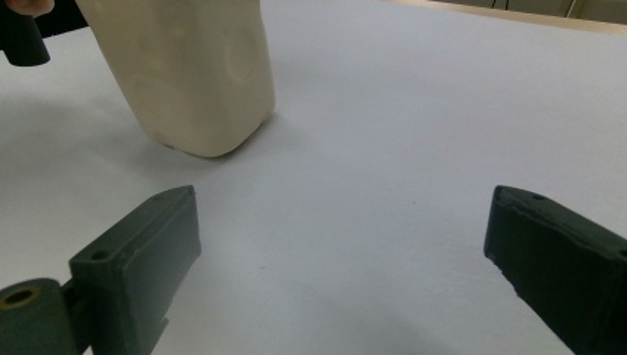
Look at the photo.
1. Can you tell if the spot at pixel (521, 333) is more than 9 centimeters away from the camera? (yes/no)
Yes.
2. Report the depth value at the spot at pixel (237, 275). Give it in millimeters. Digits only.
154
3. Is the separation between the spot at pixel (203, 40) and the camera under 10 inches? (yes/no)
Yes.
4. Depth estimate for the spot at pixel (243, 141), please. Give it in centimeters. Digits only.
23.4
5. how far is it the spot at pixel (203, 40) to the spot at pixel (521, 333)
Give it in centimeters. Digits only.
19.6
